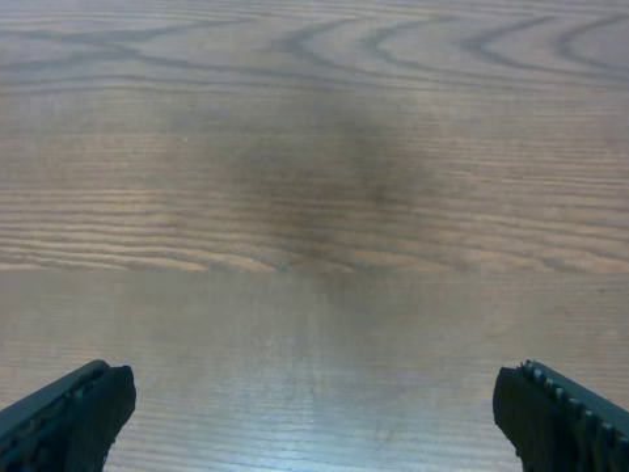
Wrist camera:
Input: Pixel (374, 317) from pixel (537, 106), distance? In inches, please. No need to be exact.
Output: 11
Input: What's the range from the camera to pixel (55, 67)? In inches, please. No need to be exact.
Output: 18
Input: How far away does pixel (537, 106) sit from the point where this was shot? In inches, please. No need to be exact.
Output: 17
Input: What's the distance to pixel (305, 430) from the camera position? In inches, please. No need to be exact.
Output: 14
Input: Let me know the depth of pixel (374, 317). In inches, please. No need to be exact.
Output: 15
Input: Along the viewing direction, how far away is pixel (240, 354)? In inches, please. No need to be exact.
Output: 14
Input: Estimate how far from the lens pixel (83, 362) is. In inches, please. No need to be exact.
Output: 15
